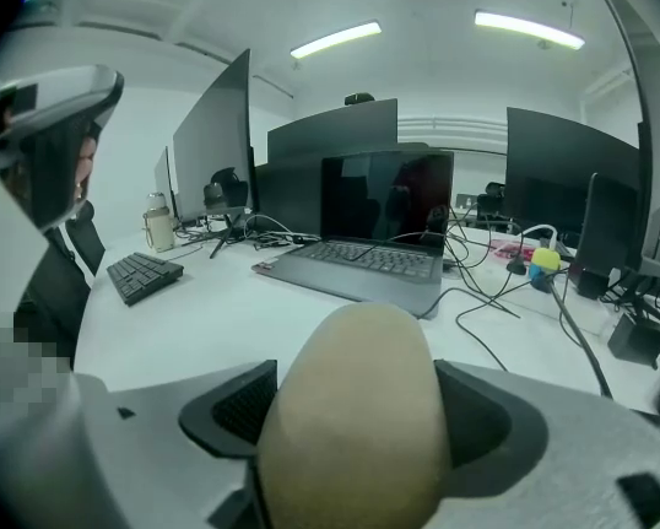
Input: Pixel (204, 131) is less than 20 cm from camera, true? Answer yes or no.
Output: No.
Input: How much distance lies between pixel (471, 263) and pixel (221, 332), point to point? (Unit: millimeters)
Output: The distance is about 450 mm.
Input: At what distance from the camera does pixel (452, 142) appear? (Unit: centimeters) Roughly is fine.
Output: The depth is 239 cm.
